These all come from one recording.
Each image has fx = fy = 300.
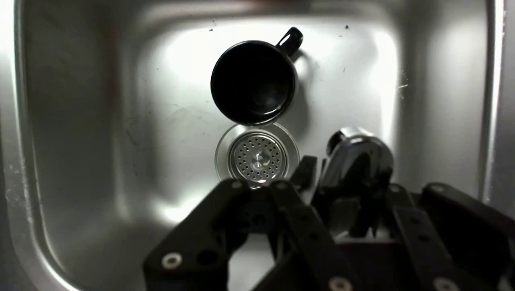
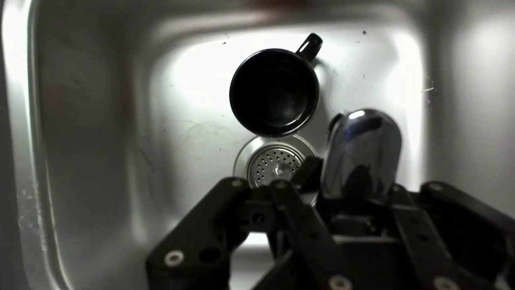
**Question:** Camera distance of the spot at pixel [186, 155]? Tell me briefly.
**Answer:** Maybe 0.423m.

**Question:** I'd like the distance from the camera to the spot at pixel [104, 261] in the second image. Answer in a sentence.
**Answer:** Its depth is about 0.332m.

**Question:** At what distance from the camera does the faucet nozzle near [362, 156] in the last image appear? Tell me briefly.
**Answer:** 0.123m.

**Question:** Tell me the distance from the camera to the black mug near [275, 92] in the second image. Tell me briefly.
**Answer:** Close to 0.363m.

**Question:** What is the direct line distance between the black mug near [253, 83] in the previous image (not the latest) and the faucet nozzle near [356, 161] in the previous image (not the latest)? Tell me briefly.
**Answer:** About 0.266m.

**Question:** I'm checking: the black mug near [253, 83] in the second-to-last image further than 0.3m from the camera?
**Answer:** Yes

